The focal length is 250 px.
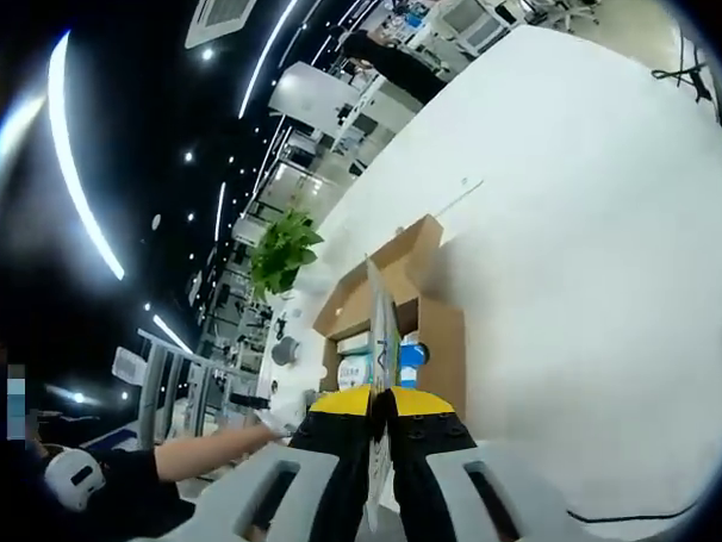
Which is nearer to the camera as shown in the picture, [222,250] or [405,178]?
[405,178]

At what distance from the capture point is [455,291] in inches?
15.43

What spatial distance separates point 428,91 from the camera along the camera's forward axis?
2.06 m

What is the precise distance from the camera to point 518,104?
372mm

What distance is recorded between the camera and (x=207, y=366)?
80.19 inches

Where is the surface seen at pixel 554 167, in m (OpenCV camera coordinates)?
(0.292, -0.161, 0.275)

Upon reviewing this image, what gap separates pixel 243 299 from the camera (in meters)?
5.97

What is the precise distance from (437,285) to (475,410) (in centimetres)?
23.1

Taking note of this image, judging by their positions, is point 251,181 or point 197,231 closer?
point 197,231

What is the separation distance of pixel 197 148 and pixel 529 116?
156.04 inches

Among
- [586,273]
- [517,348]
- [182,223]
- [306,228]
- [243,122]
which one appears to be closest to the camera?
[586,273]

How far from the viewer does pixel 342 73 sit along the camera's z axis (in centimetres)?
445.6

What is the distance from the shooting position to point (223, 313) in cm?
565.8

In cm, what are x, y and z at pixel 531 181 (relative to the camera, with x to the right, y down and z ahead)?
(26.8, -14.4, 31.2)

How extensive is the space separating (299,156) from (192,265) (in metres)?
3.52

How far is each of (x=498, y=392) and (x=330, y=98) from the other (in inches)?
231.09

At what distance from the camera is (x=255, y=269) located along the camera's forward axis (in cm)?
86.3

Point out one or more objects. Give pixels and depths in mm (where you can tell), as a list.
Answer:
- thin blue-and-white soft pack (383, 328)
- potted plant (279, 250): 840 mm
